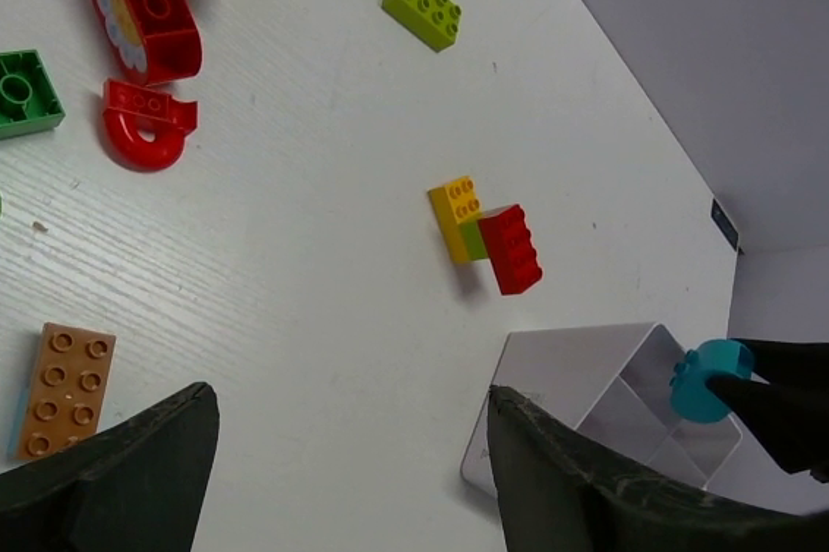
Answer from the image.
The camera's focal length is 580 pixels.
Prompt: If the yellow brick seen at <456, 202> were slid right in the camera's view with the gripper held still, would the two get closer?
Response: no

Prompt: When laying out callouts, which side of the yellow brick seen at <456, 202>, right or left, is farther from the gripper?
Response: right

